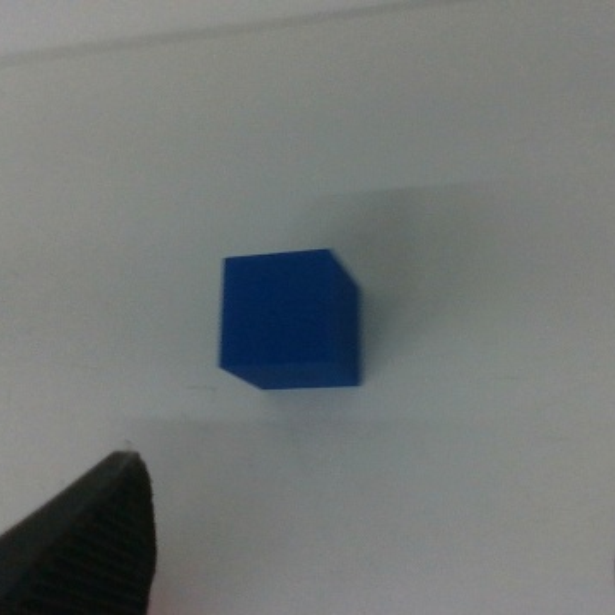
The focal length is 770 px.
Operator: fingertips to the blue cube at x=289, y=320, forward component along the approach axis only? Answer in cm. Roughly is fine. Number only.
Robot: 20
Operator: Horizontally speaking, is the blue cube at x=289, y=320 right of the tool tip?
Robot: Nope
